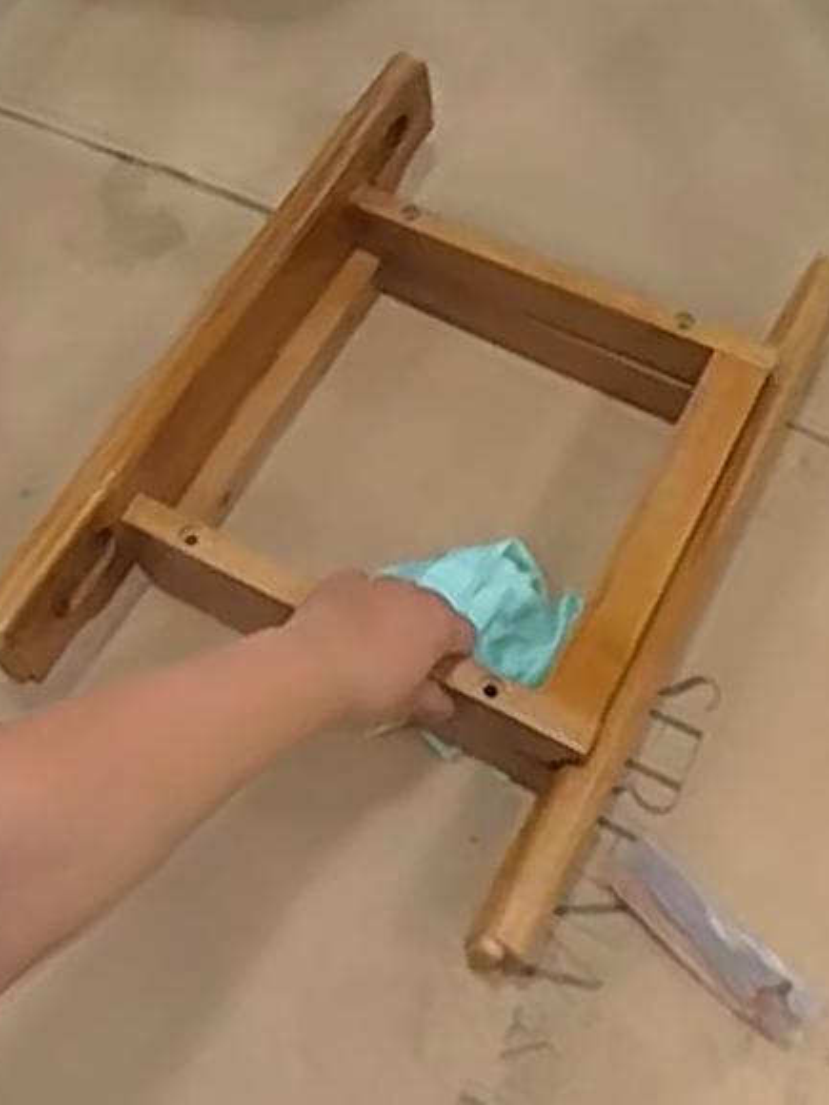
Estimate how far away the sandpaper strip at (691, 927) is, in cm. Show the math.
Endpoints: (605, 849), (803, 1026)
Actual span ≈ 14.3 cm
Span in the image = √((803 - 605)² + (1026 - 849)²) = 266 px
Focal length ≈ 1380 px
Depth = focal length × actual span / span in the image = 1380 × 14.3 / 266 = 74.2 cm
